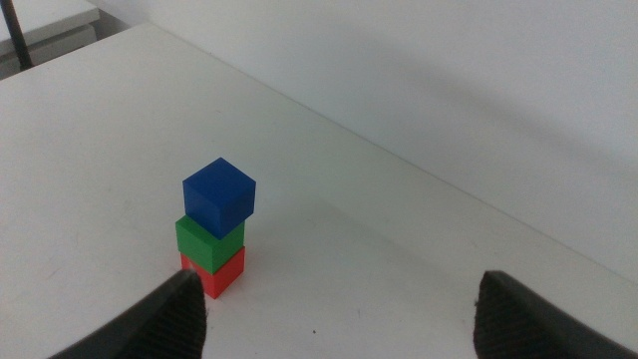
For my lab report, what is the width of the blue cube at column 217, row 188 in cm? -> That'd be about 6.9 centimeters.
Quick one: depth of the green cube at column 209, row 250 in cm? -> That's 45.4 centimeters.
Camera distance of the blue cube at column 217, row 188 in cm? -> Its depth is about 43.9 centimeters.
Looking at this photo, what's the depth of the thin black rod in cm? -> I'd estimate 78.2 centimeters.
